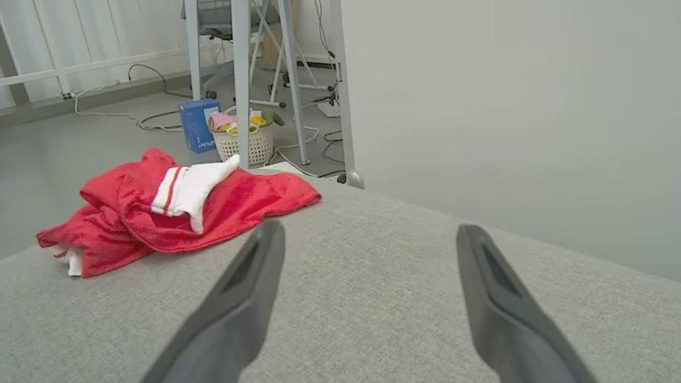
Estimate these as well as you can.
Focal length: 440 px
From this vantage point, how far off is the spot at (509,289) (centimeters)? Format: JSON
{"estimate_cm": 8.5}
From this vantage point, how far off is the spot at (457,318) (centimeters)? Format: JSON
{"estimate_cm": 29.1}
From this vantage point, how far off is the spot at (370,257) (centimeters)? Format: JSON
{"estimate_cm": 36.9}
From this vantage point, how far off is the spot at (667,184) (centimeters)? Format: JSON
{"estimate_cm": 46.7}
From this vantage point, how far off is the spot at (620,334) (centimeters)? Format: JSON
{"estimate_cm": 26.7}
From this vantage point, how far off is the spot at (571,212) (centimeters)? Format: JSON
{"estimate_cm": 55.9}
